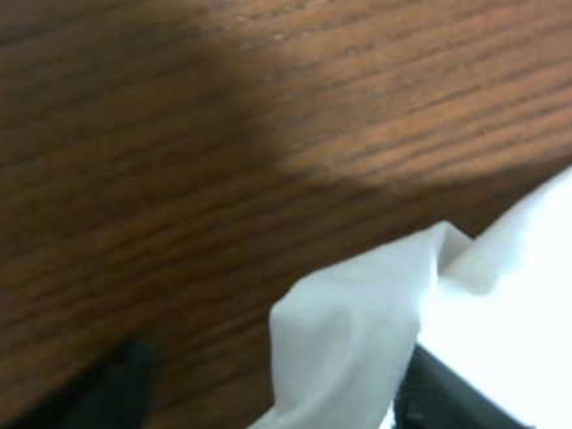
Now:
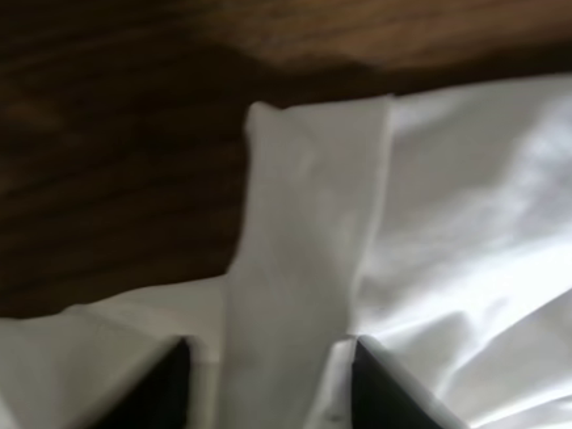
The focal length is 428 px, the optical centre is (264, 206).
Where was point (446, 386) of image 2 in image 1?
out of view
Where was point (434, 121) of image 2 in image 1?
out of view
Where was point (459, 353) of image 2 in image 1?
out of view
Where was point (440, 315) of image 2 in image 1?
out of view
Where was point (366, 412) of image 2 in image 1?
on the gripper
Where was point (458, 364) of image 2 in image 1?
out of view
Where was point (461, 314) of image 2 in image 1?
out of view
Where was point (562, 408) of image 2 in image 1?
out of view
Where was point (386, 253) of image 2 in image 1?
out of view
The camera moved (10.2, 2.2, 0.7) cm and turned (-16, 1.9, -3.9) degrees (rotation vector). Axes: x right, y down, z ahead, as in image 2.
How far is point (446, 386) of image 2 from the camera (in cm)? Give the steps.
Match in image 1: out of view, so can't triangulate
Estimated depth ≈ 13.9 cm
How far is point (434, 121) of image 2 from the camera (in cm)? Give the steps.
Match in image 1: out of view, so can't triangulate
Estimated depth ≈ 11.9 cm
